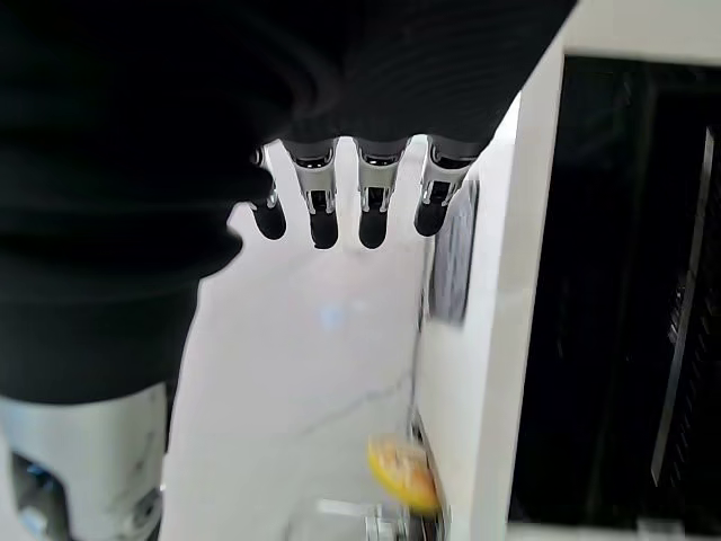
The spot at pixel (417, 475) or the spot at pixel (288, 342), which one's closer?
Answer: spot at pixel (417, 475)
Using depth, how far is the spot at pixel (303, 406) from the spot at pixel (345, 330) in millimetres?
Answer: 224
Which has the lower depth value, the spot at pixel (472, 496) or the spot at pixel (303, 406)?
Answer: spot at pixel (472, 496)
At what distance from the camera does the spot at pixel (676, 296) appear in millimetres?
Answer: 391
